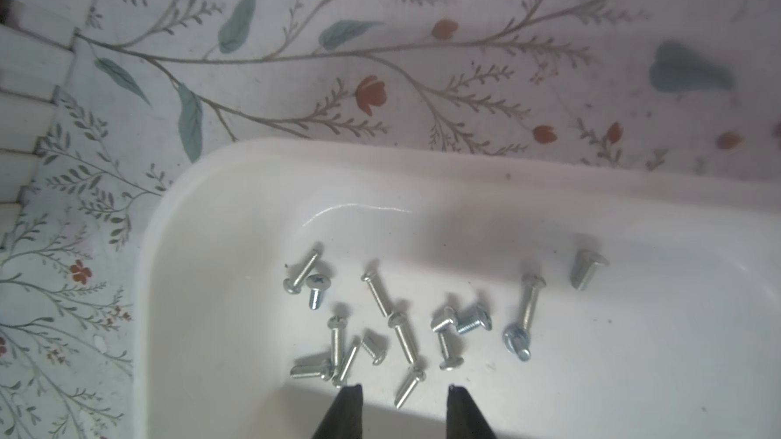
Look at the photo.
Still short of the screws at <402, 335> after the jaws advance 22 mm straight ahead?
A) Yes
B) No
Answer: A)
